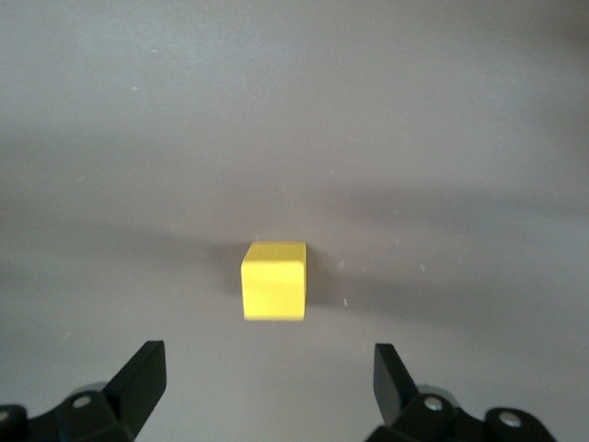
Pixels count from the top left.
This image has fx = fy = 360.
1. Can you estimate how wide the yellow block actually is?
4.9 cm
